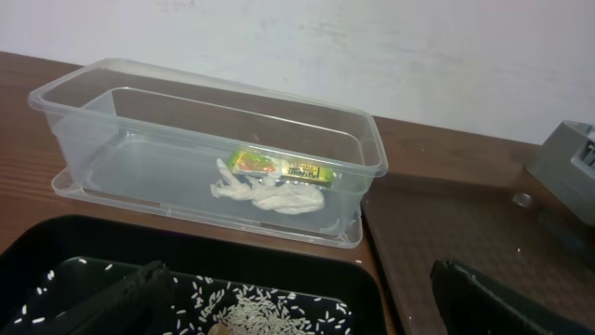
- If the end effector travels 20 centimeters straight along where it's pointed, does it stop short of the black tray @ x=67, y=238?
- Nope.
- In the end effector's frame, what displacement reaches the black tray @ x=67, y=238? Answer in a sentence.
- Go 18.3 centimeters left, 8.1 centimeters down and 11.5 centimeters forward.
